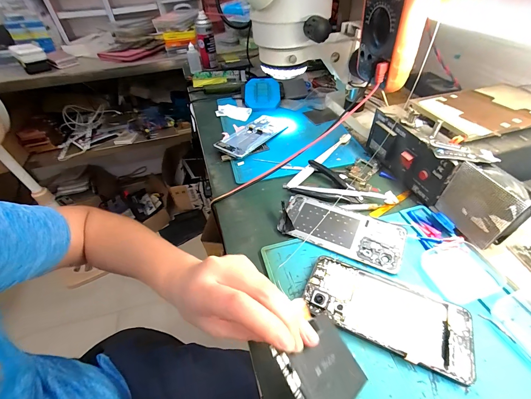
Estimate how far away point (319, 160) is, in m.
0.46
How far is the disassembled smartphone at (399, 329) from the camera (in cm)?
26.7
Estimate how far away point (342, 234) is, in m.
0.34
